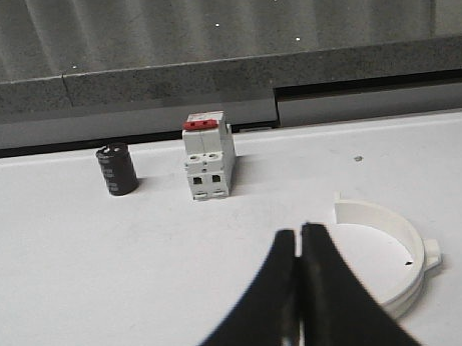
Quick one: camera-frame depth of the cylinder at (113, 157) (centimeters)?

It's 49 centimeters away.

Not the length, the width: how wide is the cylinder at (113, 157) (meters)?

Close to 0.03 meters.

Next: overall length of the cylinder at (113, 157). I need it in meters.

0.05 meters, roughly.

